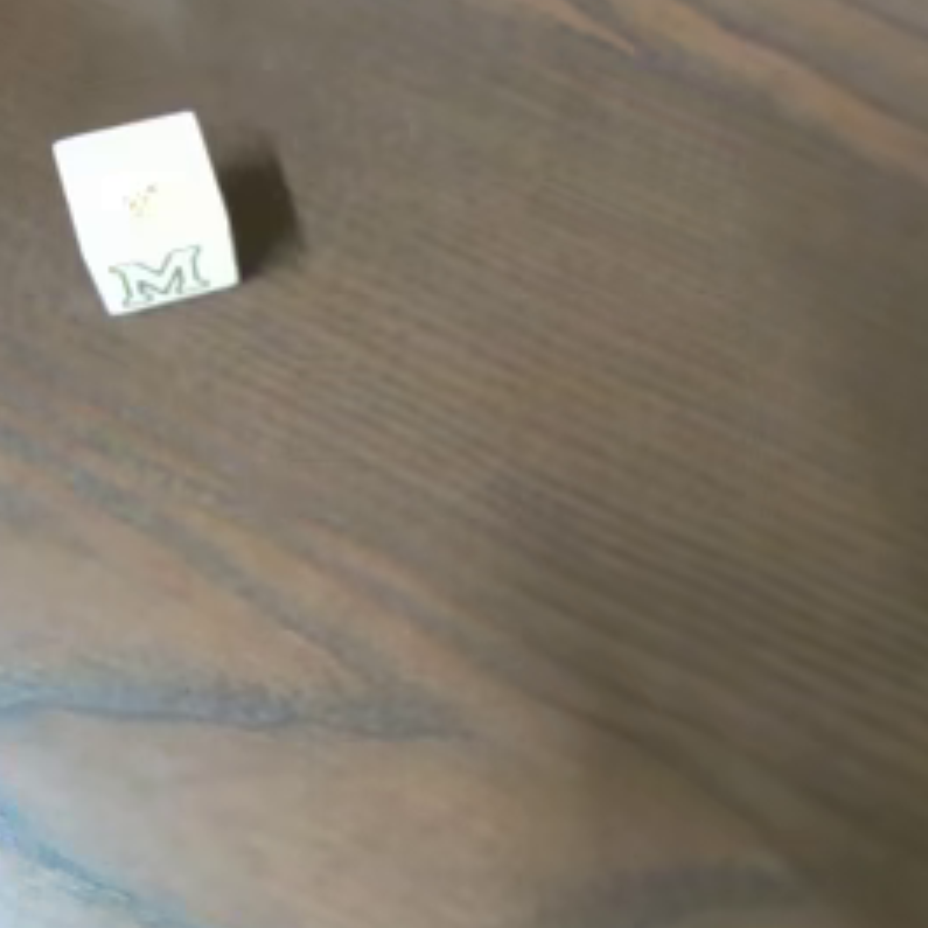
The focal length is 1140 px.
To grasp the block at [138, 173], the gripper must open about 30 mm.
